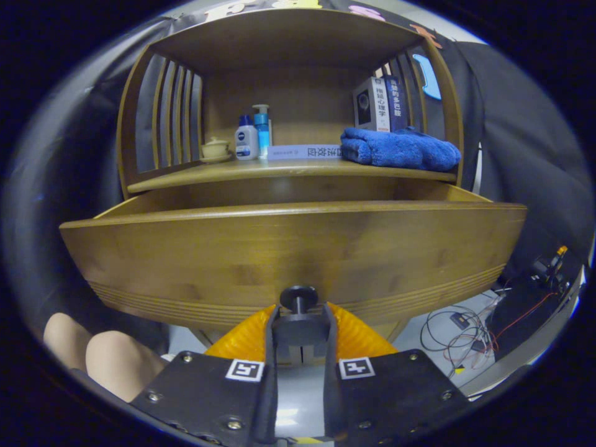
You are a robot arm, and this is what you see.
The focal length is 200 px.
What is the depth value of the spot at pixel (290,210) (centimeters)? Just the number. -> 11.9
Please compute the straight-line distance between the small cream lidded cup at (215,149) and the tall blue pump bottle at (261,126). (in centimeters) Just the number. -> 13.4
Estimate how far from the lens the folded blue towel at (401,149) is. (in centimeters) Just the number. -> 23.1
Is the tall blue pump bottle at (261,126) more than 20 cm from where the picture was taken? True or false? -> True.
Estimate the camera's range to the small cream lidded cup at (215,149). (in centimeters) Just the number. -> 45.7
